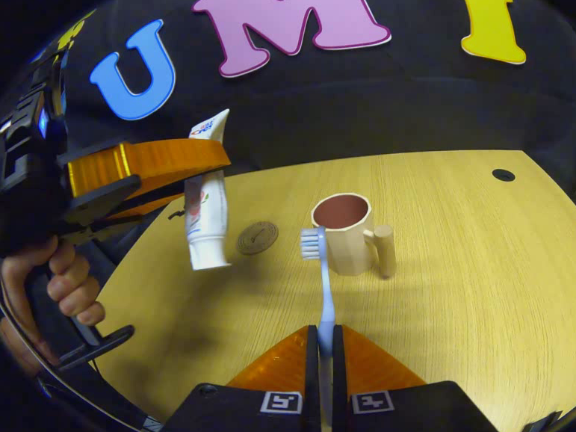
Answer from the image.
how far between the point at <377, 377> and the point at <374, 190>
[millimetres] 436 mm.
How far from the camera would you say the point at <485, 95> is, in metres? 0.322 m.
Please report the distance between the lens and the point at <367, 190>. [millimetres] 471 mm.
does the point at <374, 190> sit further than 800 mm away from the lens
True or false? False.
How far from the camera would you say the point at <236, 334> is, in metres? 0.296 m.
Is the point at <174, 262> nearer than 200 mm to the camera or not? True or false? False.
